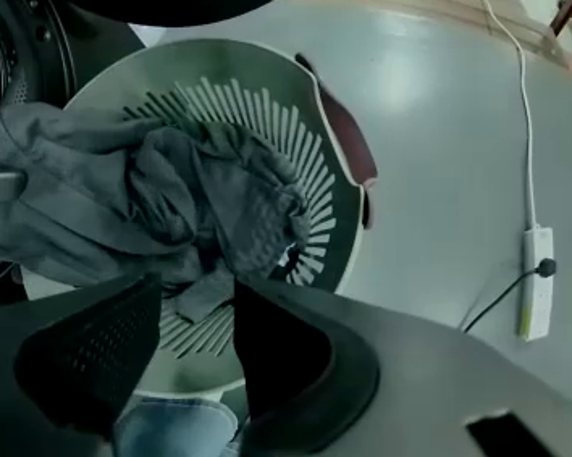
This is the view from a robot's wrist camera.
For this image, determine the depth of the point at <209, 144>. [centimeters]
That's 30.2cm.
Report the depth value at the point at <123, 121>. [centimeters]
Maybe 25.6cm.
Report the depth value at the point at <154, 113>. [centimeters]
27.8cm.
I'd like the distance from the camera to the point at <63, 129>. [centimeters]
Close to 17.5cm.
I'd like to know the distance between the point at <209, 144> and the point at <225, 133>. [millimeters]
About 28mm apart.
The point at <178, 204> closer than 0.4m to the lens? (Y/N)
Y
